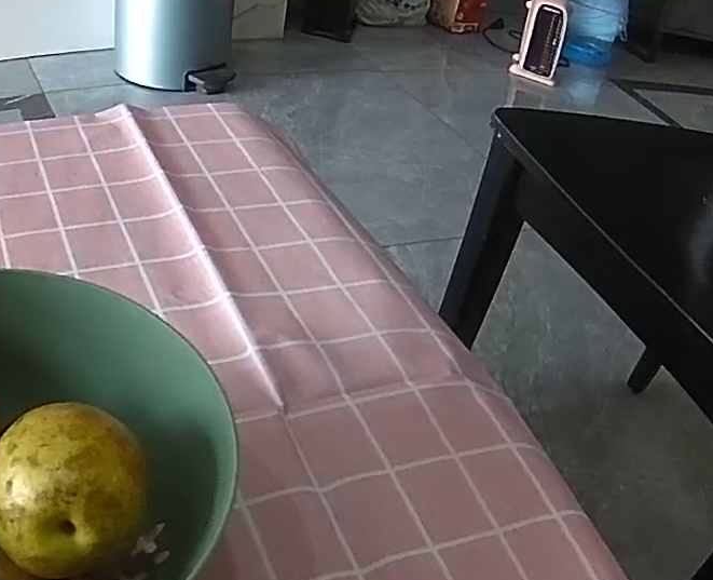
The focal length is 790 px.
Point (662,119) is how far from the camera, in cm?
Depth: 217.1 centimeters.
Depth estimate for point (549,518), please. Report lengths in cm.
It's roughly 39.2 centimeters from the lens.
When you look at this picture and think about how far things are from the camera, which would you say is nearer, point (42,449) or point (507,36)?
Point (42,449), by the look of it.
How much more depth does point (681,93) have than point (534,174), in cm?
It's 177.1 centimeters farther away.
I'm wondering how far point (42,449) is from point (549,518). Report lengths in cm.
About 25.4 centimeters apart.
